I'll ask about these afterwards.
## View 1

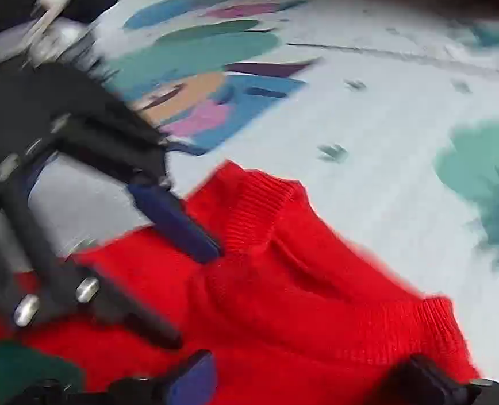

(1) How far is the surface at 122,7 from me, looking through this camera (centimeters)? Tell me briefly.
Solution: The camera is 94.9 centimeters from the surface at 122,7.
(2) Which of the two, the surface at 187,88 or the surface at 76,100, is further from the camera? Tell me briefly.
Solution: the surface at 187,88
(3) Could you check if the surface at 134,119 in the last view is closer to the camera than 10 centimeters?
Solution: No.
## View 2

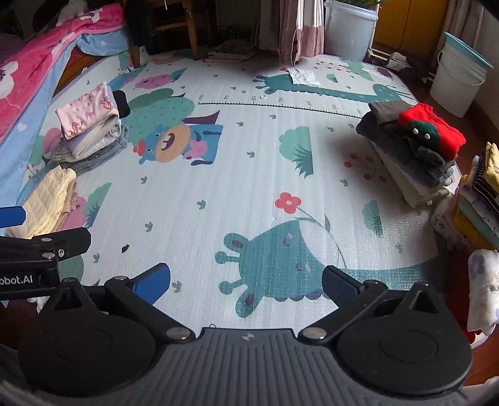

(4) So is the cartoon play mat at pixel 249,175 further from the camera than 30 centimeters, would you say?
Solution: Yes.
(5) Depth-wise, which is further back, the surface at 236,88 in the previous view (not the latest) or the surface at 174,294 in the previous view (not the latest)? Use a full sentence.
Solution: The surface at 236,88 in the previous view (not the latest) is deeper.
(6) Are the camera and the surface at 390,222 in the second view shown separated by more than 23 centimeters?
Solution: Yes.
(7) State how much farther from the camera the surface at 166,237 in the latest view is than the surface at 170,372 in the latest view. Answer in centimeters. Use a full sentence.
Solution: The surface at 166,237 in the latest view is farther by 44.7 centimeters.
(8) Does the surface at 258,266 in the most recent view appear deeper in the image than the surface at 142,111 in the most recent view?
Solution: No.
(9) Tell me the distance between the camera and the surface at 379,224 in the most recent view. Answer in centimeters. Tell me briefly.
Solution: 50.0 centimeters from the camera.
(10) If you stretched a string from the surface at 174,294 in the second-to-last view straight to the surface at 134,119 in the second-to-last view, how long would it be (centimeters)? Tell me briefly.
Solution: Close to 9.0 centimeters.
